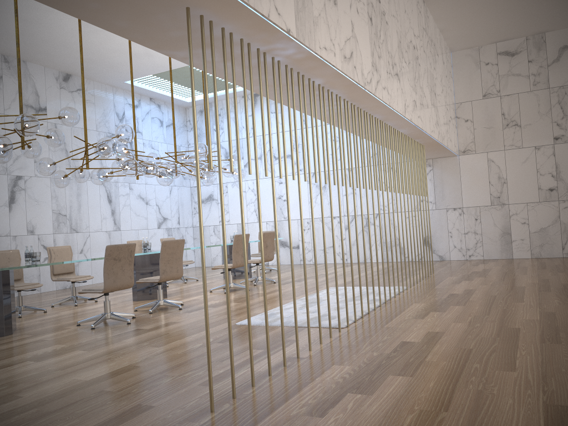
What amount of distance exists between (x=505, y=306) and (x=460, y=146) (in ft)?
22.5

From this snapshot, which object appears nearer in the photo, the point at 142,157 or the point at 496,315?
the point at 496,315

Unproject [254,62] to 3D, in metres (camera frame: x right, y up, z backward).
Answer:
(-0.25, 1.29, -4.24)

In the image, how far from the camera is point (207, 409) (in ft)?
9.82

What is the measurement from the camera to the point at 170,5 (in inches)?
121

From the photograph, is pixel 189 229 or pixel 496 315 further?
pixel 189 229

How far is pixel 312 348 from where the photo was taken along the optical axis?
429cm

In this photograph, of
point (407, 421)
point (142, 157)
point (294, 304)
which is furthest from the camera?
point (142, 157)

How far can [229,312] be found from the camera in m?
3.16

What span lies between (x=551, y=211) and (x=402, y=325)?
25.1ft

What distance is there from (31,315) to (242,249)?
3.43 meters

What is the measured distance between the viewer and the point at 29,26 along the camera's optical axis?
891 centimetres

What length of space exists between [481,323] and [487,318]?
0.85 ft

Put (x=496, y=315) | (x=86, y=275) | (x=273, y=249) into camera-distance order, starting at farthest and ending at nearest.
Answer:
(x=273, y=249), (x=86, y=275), (x=496, y=315)

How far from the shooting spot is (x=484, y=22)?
10126 millimetres

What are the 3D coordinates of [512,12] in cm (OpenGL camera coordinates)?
(452, 396, -971)

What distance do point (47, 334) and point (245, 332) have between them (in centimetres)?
246

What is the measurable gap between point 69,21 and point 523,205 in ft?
33.1

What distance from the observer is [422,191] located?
896cm

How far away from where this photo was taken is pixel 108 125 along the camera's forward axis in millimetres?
12579

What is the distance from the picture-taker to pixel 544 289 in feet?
21.7

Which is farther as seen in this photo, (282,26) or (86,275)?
(86,275)

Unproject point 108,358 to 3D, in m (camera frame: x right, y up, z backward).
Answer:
(-1.58, -1.31, -4.43)
